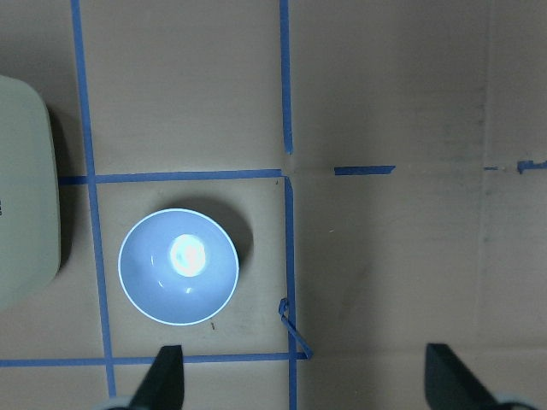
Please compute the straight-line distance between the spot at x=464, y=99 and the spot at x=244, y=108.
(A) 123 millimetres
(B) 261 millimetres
B
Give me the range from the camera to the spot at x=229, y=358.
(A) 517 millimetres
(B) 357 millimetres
A
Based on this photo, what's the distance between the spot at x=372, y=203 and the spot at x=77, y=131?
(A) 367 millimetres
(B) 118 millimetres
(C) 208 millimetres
A
